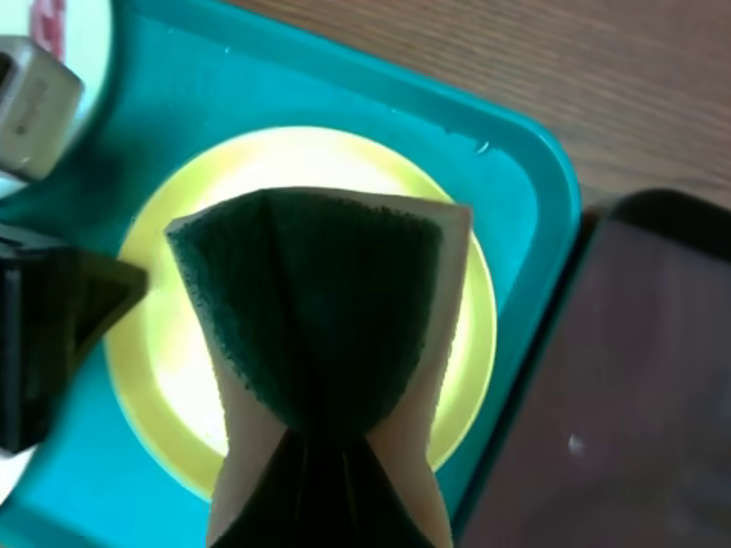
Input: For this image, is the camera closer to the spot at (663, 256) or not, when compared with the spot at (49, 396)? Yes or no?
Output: no
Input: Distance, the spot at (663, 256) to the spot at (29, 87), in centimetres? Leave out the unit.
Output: 26.8
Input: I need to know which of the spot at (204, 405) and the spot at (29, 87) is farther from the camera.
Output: spot at (204, 405)
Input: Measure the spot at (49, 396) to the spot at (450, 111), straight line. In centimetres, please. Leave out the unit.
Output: 20.5
